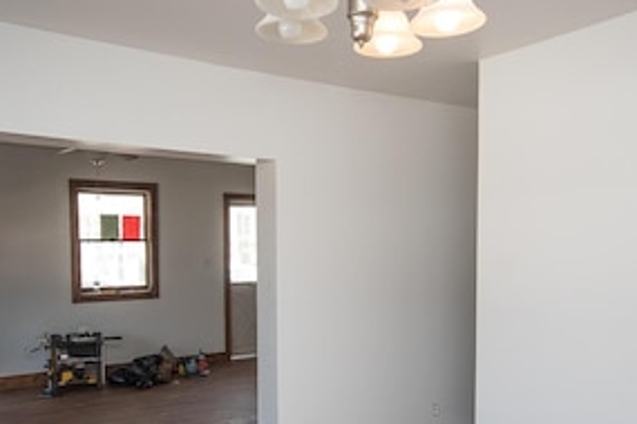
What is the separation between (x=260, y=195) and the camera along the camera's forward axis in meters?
3.70

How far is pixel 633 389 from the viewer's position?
8.52 ft

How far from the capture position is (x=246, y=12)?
2693 millimetres

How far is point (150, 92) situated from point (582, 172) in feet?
6.74

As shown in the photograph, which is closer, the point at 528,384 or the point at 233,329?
the point at 528,384

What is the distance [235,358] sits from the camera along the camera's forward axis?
8.07 metres

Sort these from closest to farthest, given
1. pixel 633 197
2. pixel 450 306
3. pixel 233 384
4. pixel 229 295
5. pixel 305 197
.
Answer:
1. pixel 633 197
2. pixel 305 197
3. pixel 450 306
4. pixel 233 384
5. pixel 229 295

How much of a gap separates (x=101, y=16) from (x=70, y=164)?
470 cm

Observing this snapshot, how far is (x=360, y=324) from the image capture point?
3.85 metres

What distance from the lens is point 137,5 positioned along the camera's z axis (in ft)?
8.62

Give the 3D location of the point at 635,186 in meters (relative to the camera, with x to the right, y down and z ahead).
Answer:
(1.32, -0.09, 2.66)

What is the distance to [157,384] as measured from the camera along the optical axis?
672 cm

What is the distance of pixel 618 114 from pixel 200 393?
489cm

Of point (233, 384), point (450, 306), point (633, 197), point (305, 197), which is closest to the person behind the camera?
point (633, 197)

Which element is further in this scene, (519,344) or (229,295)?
(229,295)

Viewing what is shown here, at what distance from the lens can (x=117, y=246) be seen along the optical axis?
291 inches

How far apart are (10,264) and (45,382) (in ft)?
4.32

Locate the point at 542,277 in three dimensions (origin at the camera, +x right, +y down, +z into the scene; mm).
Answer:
(1075, 330, 3024)

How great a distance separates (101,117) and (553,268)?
222 centimetres

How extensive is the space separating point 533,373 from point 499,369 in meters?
0.21

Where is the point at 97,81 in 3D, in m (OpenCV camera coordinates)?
(-1.01, -0.58, 3.01)

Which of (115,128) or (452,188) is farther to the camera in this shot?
(452,188)

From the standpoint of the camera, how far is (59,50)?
2925 mm
